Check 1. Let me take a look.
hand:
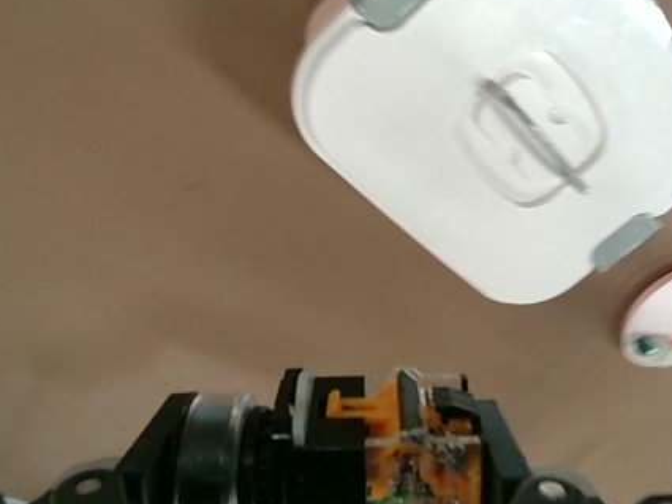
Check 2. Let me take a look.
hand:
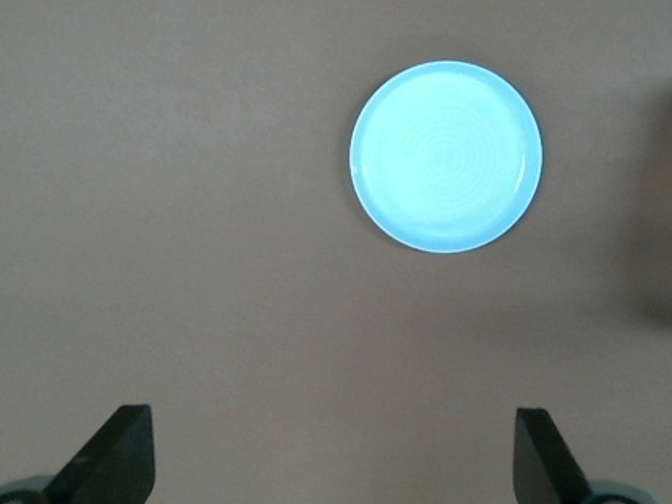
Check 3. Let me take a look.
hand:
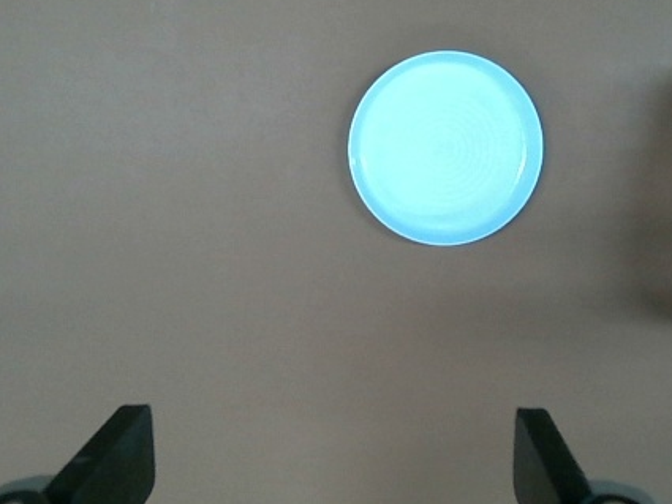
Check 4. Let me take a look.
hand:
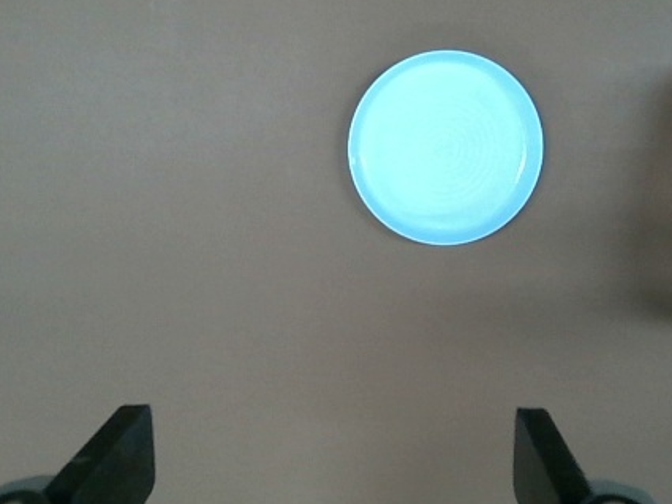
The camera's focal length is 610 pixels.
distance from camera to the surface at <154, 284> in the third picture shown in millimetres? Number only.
639
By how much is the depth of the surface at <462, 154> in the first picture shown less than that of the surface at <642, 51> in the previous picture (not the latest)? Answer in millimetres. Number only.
124
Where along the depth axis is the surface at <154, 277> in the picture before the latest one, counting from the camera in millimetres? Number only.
638
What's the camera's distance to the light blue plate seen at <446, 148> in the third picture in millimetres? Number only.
589
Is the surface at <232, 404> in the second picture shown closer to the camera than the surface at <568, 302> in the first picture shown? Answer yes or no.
yes
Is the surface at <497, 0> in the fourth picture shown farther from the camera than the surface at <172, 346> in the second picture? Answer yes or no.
no
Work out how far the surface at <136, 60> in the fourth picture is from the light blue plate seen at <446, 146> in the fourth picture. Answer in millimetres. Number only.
316
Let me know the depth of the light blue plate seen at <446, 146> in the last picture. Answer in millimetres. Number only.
588
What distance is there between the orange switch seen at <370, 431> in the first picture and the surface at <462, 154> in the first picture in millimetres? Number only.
338
